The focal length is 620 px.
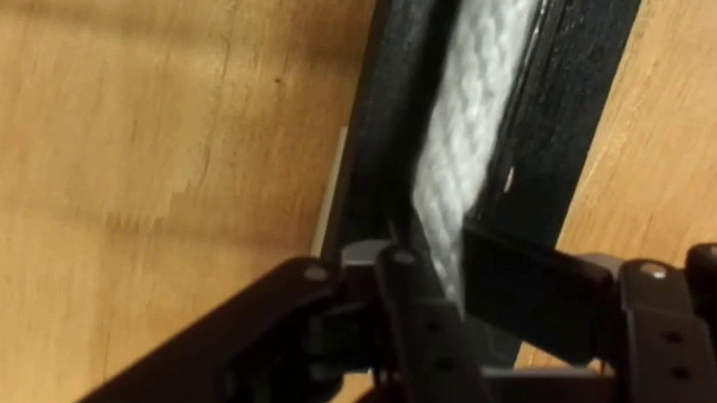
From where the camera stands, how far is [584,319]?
10.3 cm

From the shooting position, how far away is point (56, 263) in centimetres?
21.7

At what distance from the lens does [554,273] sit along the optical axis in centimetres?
12.7

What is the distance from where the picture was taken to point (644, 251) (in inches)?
10.54

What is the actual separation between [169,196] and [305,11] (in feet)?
0.263

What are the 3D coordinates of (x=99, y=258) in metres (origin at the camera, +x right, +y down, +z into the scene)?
(-0.094, 0.021, 0.219)

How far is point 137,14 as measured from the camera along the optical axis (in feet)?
0.622

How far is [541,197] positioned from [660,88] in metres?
0.096

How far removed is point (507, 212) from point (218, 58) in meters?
0.104

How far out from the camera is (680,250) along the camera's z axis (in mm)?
271

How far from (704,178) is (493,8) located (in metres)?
0.158

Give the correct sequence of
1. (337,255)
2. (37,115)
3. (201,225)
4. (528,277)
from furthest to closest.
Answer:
1. (201,225)
2. (37,115)
3. (337,255)
4. (528,277)

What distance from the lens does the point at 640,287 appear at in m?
0.119

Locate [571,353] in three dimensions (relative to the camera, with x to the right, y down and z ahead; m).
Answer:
(0.031, 0.022, 0.095)

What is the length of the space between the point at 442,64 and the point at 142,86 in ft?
0.335

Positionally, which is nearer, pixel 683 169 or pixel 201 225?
pixel 201 225

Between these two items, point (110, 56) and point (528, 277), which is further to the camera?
point (110, 56)

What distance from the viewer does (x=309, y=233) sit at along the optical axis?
233 millimetres

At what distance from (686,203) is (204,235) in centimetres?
19.3

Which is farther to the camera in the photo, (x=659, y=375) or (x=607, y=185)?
(x=607, y=185)

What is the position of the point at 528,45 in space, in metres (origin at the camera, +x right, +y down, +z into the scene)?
(0.042, -0.040, 0.157)

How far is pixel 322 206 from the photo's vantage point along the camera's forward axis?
0.743 feet

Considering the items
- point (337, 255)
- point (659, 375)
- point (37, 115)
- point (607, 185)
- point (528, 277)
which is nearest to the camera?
point (659, 375)
